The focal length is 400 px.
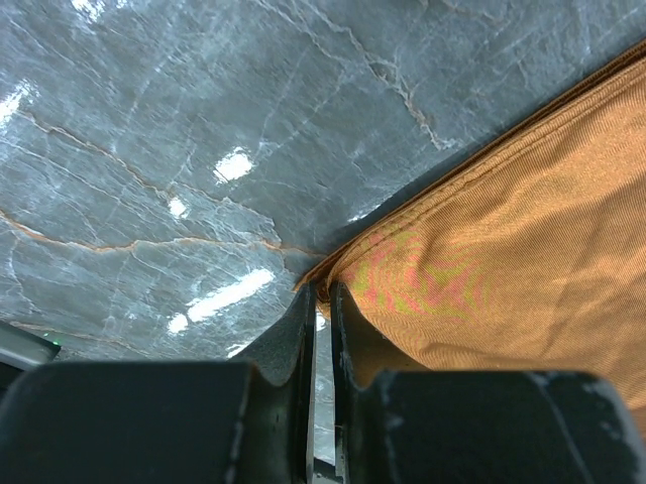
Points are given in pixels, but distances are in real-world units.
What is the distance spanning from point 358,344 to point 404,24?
0.076 m

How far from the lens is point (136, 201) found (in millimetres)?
126

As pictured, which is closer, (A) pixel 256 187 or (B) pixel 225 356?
(A) pixel 256 187

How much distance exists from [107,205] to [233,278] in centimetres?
5.1

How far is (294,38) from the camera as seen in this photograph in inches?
3.70

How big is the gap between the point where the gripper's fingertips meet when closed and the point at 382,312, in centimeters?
3.1

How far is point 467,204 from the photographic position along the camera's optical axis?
0.428ft

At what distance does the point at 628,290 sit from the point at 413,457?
0.185 m

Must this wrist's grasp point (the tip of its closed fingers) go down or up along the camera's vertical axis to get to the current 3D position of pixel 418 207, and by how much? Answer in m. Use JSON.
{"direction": "up", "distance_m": 0.031}

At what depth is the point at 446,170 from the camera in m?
0.122

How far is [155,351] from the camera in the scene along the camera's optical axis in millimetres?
188

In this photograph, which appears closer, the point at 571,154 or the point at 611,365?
the point at 571,154

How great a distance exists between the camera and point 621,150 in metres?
0.119

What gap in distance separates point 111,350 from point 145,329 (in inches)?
1.07

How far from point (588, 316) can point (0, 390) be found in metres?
0.276

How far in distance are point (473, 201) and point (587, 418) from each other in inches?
4.16

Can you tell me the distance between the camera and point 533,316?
6.95 inches

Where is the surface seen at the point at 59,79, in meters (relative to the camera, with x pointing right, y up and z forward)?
(-0.068, 0.041, 0.098)

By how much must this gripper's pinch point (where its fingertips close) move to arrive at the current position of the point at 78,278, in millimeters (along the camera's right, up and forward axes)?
(-94, 5, 1)

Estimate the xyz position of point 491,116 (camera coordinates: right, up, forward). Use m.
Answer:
(0.045, 0.036, 0.110)

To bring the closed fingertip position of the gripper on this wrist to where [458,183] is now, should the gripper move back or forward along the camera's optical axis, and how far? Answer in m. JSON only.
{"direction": "back", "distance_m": 0.025}

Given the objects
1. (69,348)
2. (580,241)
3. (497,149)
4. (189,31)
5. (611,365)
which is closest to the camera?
(189,31)

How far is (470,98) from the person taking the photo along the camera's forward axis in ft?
0.348

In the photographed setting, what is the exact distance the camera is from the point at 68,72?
0.097 meters

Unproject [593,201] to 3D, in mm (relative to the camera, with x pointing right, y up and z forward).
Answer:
(90, 14, 133)

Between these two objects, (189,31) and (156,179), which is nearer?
(189,31)

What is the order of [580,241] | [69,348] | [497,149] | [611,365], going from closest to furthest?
[497,149] < [580,241] < [69,348] < [611,365]
